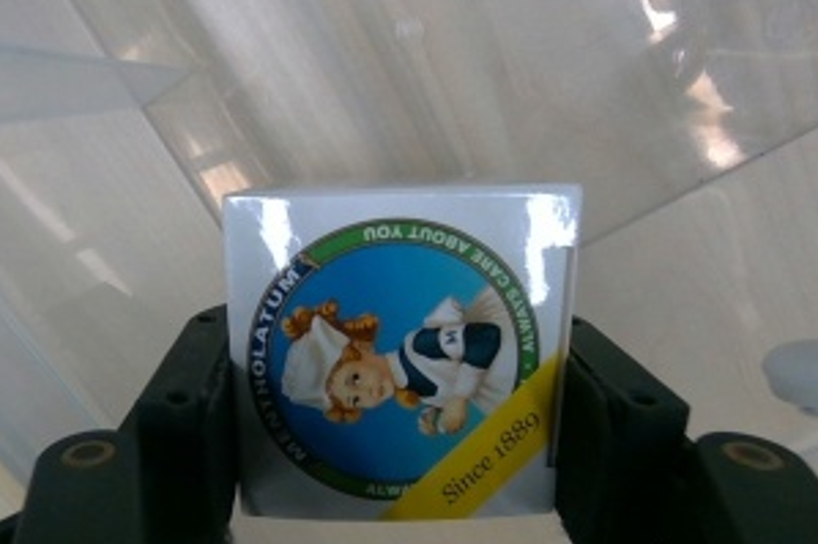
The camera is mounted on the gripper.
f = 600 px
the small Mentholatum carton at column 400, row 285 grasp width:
0.046 m.
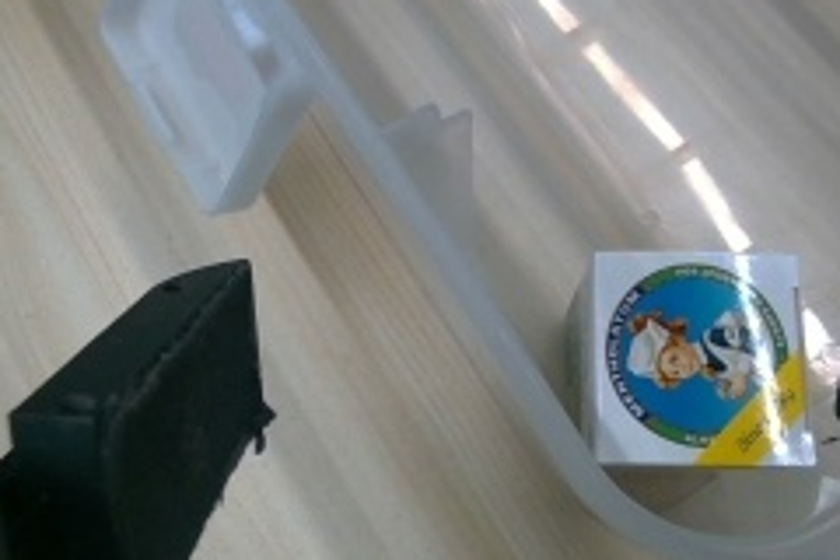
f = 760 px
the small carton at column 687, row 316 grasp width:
0.046 m.
